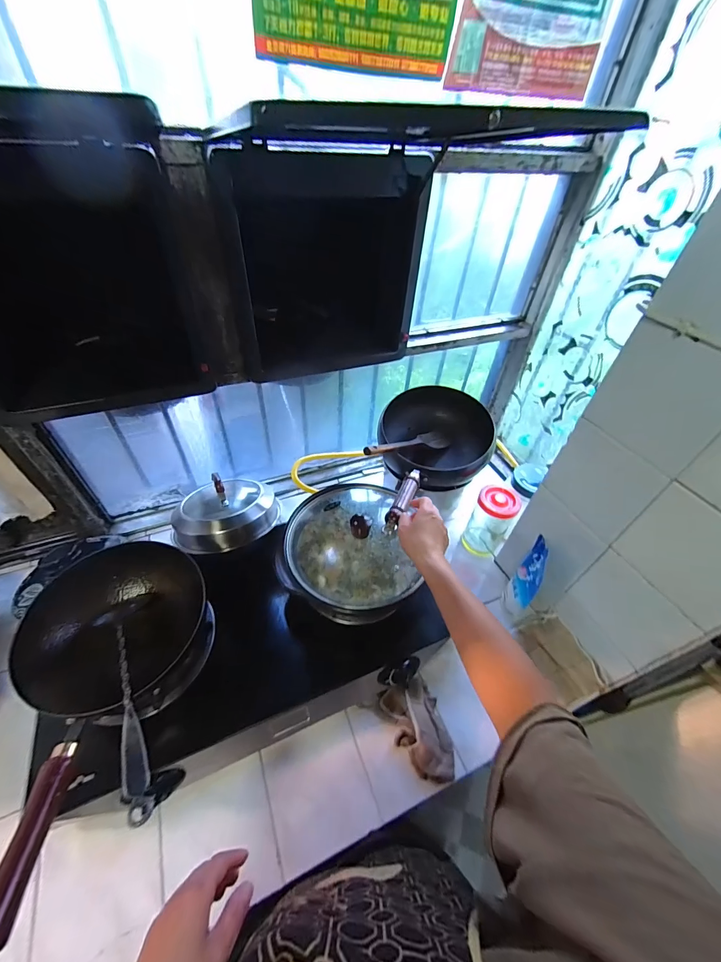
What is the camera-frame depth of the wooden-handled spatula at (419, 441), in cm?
80.7
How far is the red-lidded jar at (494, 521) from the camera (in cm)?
82.1
